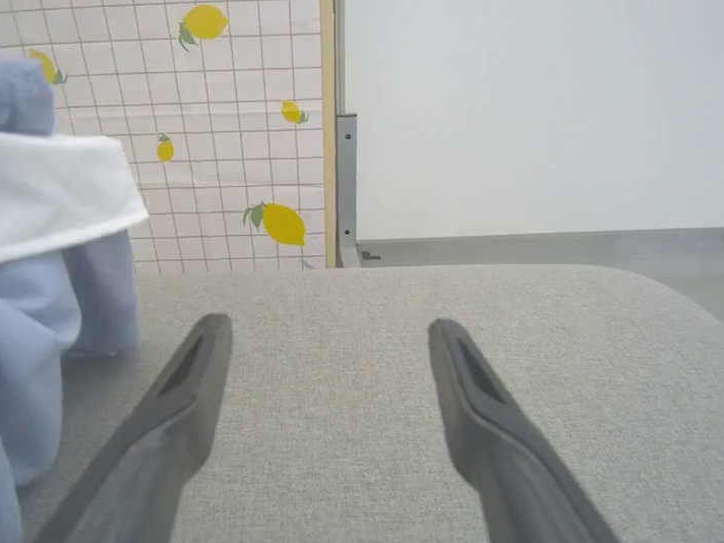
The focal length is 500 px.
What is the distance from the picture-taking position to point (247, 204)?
0.946 meters

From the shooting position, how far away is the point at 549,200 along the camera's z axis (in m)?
1.199

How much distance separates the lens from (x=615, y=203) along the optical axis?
1.219m

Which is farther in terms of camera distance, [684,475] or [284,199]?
[284,199]

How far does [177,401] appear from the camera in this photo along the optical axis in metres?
0.078

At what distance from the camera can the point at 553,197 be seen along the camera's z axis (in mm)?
1195

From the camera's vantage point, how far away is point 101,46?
786 millimetres

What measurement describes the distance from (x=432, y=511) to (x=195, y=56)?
798 millimetres

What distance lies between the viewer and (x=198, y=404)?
80mm

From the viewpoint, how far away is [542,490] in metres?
0.069

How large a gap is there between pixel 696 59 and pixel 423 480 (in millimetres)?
1169

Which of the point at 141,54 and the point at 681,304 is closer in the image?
the point at 681,304

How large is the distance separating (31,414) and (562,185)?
1177mm

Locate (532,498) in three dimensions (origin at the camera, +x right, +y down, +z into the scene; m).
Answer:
(0.023, 0.031, 0.069)

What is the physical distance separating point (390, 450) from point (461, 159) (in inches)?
36.84

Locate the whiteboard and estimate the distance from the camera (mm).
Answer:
(607,72), 1071 mm

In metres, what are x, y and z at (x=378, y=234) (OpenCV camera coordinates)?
(0.040, -0.086, 1.198)

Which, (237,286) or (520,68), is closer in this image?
(237,286)
